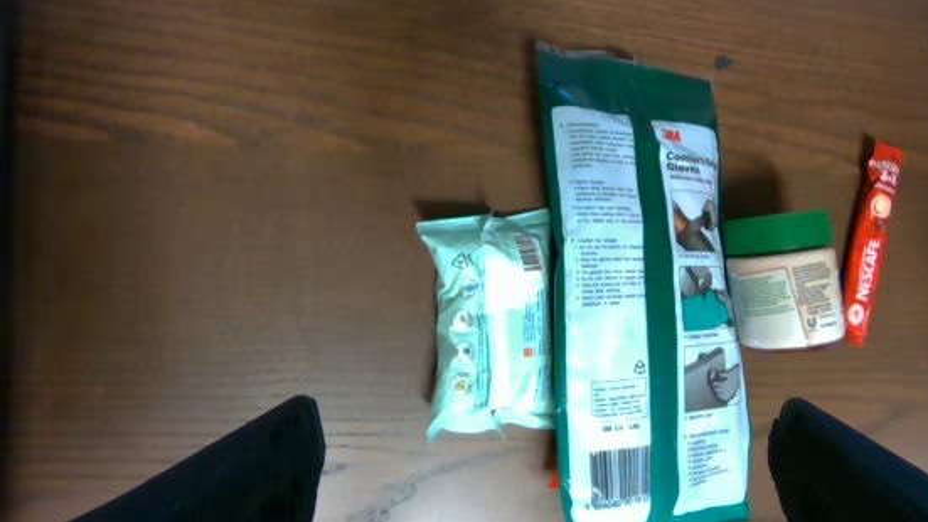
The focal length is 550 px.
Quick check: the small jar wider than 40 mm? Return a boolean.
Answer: true
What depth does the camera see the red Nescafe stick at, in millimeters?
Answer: 414 mm
